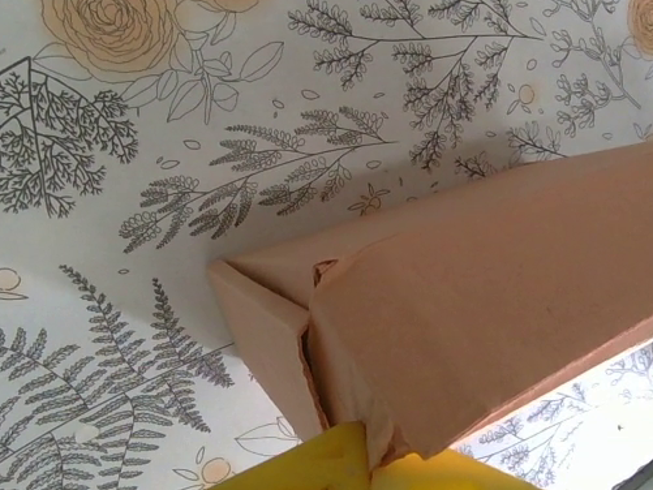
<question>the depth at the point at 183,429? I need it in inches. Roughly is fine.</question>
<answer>Around 7 in.</answer>
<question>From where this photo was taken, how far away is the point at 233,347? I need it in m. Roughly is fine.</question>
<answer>0.19 m from the camera.</answer>
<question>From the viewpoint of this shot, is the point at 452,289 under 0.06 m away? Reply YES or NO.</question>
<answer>NO.</answer>
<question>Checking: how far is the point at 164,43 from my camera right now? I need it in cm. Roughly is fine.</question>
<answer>Around 17 cm.</answer>
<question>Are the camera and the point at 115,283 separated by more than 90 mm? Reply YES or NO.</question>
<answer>YES.</answer>
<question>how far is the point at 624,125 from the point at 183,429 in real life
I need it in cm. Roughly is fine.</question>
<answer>I'd say 26 cm.</answer>
